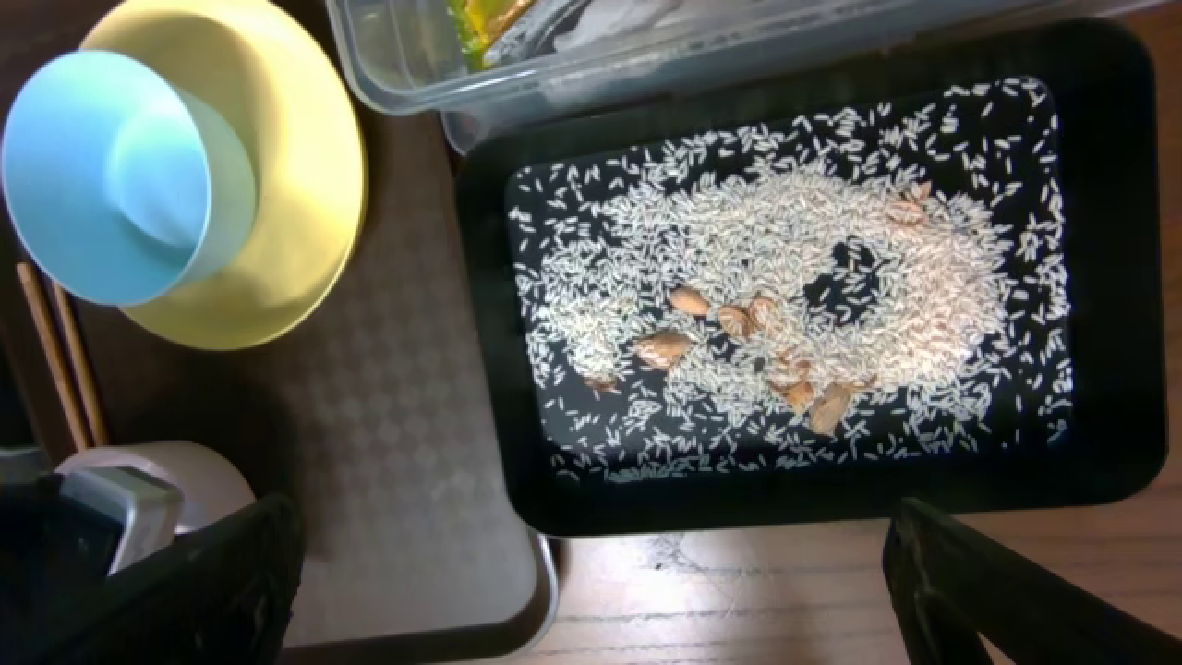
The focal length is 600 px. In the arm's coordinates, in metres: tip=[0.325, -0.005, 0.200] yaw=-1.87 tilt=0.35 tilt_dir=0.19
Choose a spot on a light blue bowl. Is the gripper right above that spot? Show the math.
Light blue bowl: at (124, 163)
Spot straight below the gripper: (658, 352)
Offset right in the image ≈ -0.298 m
Offset up in the image ≈ 0.097 m
Image right, in the arm's axes = (cos(yaw), sin(yaw)) = (cos(-1.87), sin(-1.87)) = (-0.295, -0.956)
Image up, in the arm's axes = (-sin(yaw), cos(yaw)) = (0.956, -0.295)
Move = offset right · image right + offset up · image up = -0.298 · (-0.295, -0.956) + 0.097 · (0.956, -0.295) = (0.181, 0.256) m
Target = tip + move = (0.325, -0.005) + (0.181, 0.256) = (0.506, 0.251) m
Distance to move = √(0.181² + 0.256²) = 0.314 m
Lined up (within 0.02 m)? 0.314 ≥ 0.02, so no
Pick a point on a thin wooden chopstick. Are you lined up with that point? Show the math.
Thin wooden chopstick: at (34, 296)
Spot straight below the gripper: (658, 352)
Offset right in the image ≈ -0.372 m
Offset up in the image ≈ 0.021 m
Image right, in the arm's axes = (cos(yaw), sin(yaw)) = (cos(-1.87), sin(-1.87)) = (-0.295, -0.956)
Image up, in the arm's axes = (-sin(yaw), cos(yaw)) = (0.956, -0.295)
Move = offset right · image right + offset up · image up = -0.372 · (-0.295, -0.956) + 0.021 · (0.956, -0.295) = (0.130, 0.349) m
Target = tip + move = (0.325, -0.005) + (0.130, 0.349) = (0.455, 0.344) m
Distance to move = √(0.130² + 0.349²) = 0.372 m
Lined up (within 0.02 m)? 0.372 ≥ 0.02, so no
